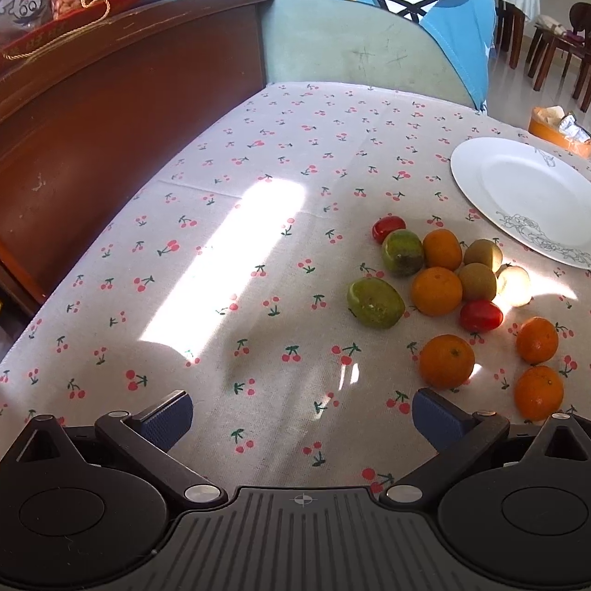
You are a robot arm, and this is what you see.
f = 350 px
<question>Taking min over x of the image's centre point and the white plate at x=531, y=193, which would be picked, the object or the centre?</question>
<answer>the centre</answer>
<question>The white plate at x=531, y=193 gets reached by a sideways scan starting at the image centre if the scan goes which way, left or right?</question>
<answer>right</answer>
